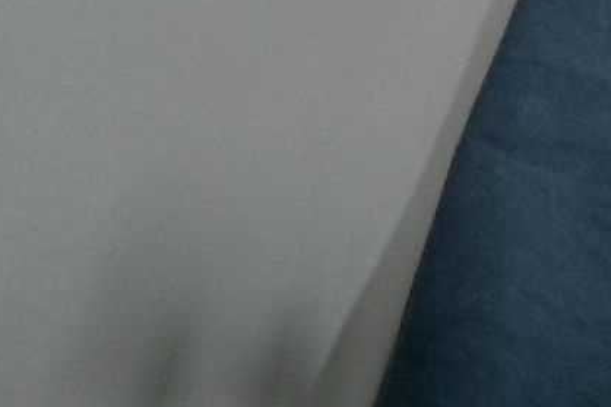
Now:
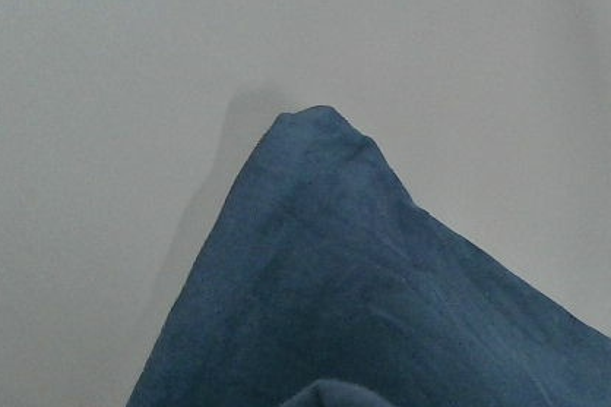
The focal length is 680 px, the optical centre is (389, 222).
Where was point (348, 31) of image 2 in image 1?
out of view
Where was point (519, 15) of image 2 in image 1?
out of view
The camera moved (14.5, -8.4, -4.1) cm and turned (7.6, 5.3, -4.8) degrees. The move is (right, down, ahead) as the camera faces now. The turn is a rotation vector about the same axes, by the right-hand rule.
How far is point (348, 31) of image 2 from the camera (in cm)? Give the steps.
In image 1: out of view, so can't triangulate
Estimated depth ~ 37.6 cm
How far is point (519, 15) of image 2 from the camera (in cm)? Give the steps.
In image 1: out of view, so can't triangulate
Estimated depth ~ 48.6 cm
